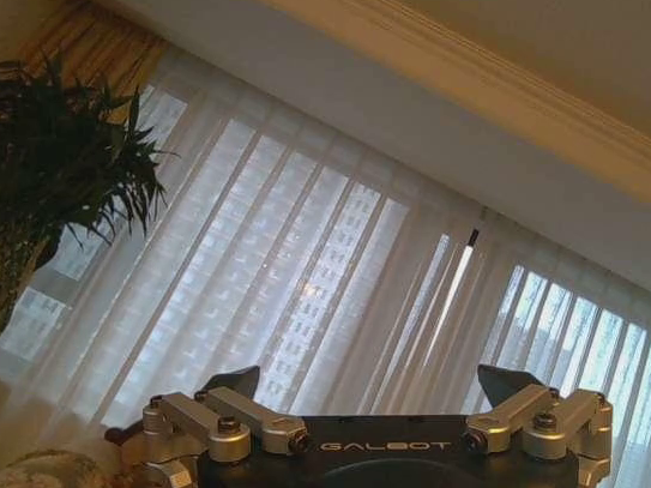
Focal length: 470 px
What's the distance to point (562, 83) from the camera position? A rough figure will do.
That's 1.7 m.
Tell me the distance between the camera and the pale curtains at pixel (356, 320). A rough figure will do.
Looks like 2.4 m.
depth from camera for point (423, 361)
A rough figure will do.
2.4 m from the camera.
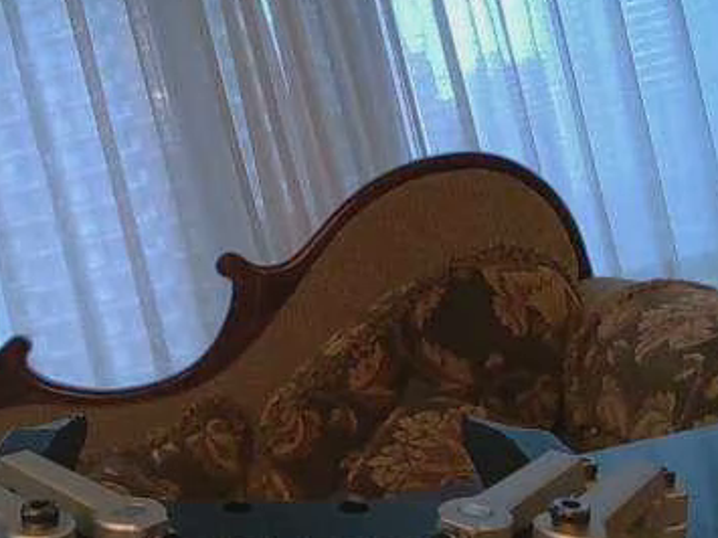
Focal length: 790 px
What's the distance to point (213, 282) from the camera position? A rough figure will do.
That's 2.4 m.
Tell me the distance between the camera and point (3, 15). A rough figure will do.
Looks like 2.2 m.
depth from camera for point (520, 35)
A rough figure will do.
2.4 m from the camera.
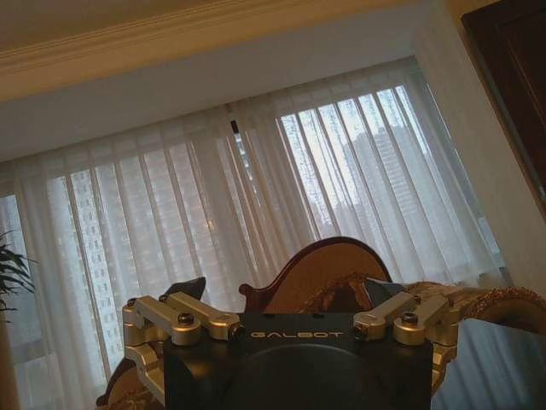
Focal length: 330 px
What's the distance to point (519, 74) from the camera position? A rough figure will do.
That's 1.6 m.
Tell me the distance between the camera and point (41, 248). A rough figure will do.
Looks like 2.4 m.
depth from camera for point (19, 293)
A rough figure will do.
2.3 m from the camera.
